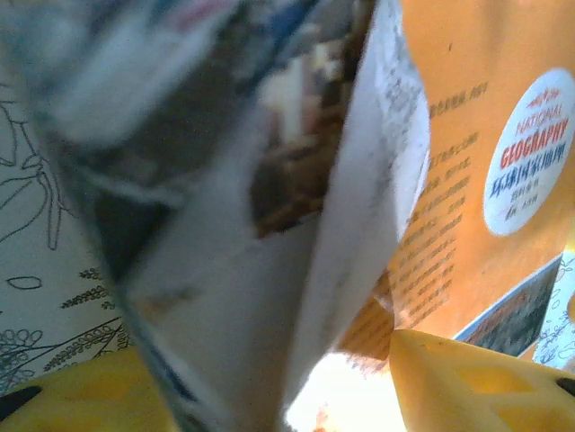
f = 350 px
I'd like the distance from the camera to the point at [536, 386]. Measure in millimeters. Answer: It's about 62 mm away.
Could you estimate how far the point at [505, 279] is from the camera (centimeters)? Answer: 12.5 cm or so.
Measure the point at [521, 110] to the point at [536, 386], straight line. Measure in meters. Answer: ~0.067 m
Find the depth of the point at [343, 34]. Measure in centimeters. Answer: The point at [343, 34] sits about 5.9 cm away.
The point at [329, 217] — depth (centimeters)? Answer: I'd estimate 6.4 cm.
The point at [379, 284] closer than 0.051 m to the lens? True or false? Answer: False
